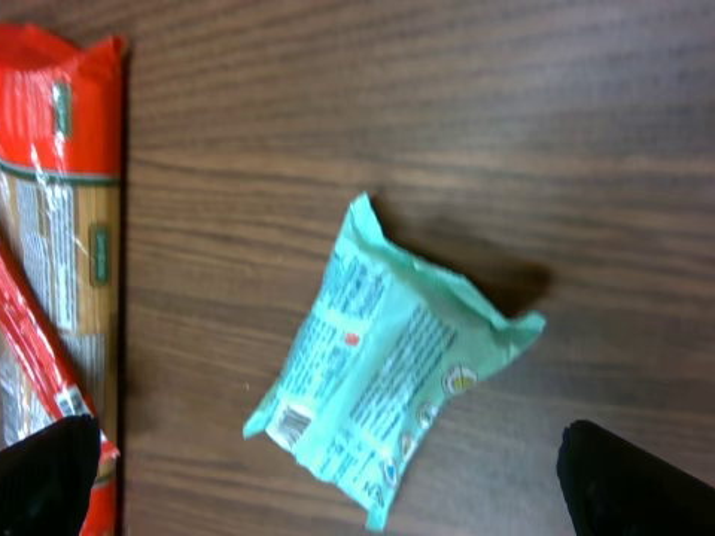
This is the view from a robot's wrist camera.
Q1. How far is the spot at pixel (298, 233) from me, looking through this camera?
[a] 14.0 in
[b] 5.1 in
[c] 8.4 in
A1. [c] 8.4 in

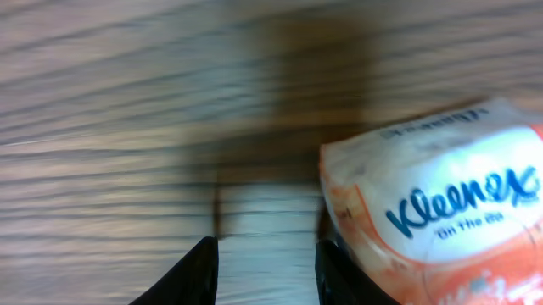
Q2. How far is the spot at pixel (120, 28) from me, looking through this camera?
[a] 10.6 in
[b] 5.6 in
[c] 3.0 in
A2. [c] 3.0 in

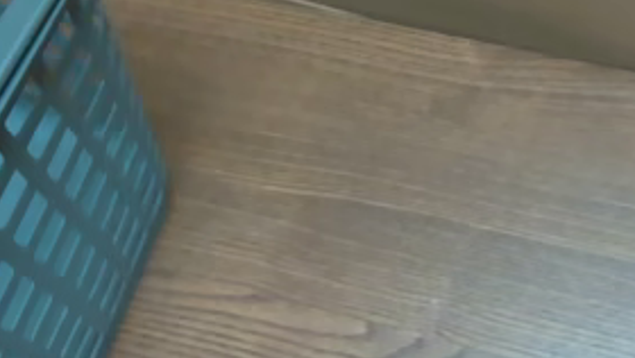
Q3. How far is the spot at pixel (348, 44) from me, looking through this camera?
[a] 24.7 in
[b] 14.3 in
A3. [a] 24.7 in

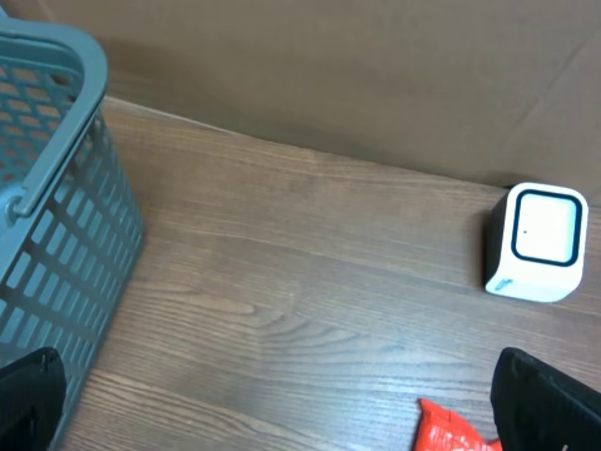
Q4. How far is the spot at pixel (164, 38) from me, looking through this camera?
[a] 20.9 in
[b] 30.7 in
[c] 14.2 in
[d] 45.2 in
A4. [a] 20.9 in

